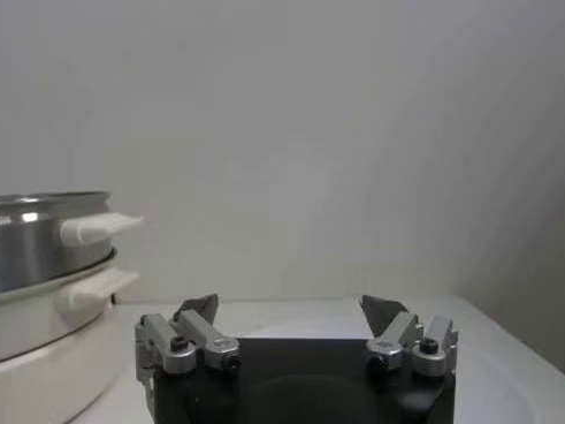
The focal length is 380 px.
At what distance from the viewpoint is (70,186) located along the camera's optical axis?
0.69 m

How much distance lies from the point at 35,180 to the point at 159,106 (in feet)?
0.92

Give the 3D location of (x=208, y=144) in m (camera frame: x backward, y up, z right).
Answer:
(-0.675, 0.121, -0.133)

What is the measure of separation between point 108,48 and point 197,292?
467mm

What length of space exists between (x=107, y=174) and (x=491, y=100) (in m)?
0.69

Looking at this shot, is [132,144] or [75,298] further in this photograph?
[132,144]

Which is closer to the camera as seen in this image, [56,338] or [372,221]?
[56,338]

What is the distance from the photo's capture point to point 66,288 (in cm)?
34.4

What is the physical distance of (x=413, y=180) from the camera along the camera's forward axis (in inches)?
26.41

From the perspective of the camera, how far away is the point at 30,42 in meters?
0.67

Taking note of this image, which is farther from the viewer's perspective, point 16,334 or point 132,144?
point 132,144

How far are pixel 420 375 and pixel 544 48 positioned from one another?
0.70 metres

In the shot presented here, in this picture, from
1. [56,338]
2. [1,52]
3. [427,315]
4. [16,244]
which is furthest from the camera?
[1,52]

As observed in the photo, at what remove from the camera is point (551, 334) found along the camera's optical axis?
704 mm

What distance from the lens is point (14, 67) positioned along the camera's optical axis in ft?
2.21

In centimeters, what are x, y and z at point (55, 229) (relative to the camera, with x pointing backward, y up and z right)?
(-33.7, -1.6, -20.7)

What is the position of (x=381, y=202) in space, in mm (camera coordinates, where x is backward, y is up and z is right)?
(-677, 18, 176)

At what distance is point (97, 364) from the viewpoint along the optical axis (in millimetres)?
391

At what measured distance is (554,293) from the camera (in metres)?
0.69

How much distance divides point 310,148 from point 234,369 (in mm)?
556

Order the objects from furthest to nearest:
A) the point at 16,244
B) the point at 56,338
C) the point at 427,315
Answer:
1. the point at 427,315
2. the point at 56,338
3. the point at 16,244

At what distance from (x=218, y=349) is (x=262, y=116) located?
56.4 cm

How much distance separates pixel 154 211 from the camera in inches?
27.30
